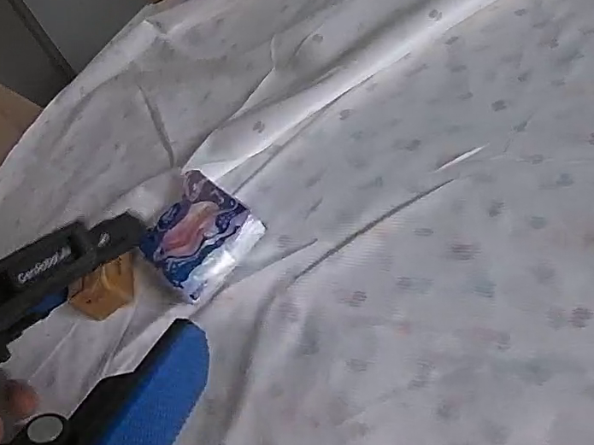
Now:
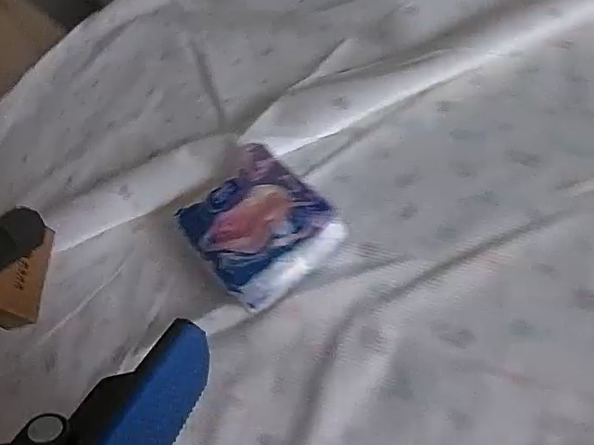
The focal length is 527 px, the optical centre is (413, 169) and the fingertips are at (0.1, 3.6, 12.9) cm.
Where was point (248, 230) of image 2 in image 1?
[187, 239]
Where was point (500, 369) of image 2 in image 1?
[388, 320]
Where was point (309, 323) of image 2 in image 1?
[241, 305]
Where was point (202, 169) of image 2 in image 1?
[156, 200]
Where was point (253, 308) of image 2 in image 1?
[195, 299]
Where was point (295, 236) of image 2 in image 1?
[220, 235]
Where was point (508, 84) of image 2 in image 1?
[398, 85]
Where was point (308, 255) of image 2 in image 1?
[233, 250]
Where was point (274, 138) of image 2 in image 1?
[209, 165]
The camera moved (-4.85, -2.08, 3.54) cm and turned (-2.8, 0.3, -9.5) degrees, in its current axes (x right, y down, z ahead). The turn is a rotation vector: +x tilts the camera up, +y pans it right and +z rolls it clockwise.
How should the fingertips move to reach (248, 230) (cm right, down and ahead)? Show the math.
Match in image 1: (187, 239)
Lens distortion: too large to triangulate
Depth by eye ≈ 20.5 cm
Right of the camera ≈ -6.7 cm
Down from the camera ≈ 2.5 cm
Offset = (right, down, depth) − fingertips = (-6.7, 2.5, 20.5) − (0.1, 3.6, 12.9) = (-6.8, -1.1, 7.6) cm
Between the fingers? no
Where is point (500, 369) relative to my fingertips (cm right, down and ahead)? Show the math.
Match in image 1: (388, 320)
Lens distortion: large, but it has little effect on this depth
Without the rotation = (388, 320) rotated by (2.8, -0.3, 9.5) degrees = (363, 286)
Parallax in x = 363 − 500 = -137 px
Pixels from centre = 363 − 413 = -50 px
Depth = (focal length × move right − pixels from centre × move ahead) ÷ parallax = (527 × (-4.85) − (-50) × 3.54) ÷ (-137) = (-2555.95 − (-177)) ÷ (-137) = -2378.95 ÷ (-137) = 17.4 cm
Right of the camera ≈ 3.1 cm
Down from the camera ≈ 7.0 cm
Offset = (right, down, depth) − fingertips = (3.1, 7.0, 17.4) − (0.1, 3.6, 12.9) = (3.0, 3.4, 4.5) cm
Between the fingers? no
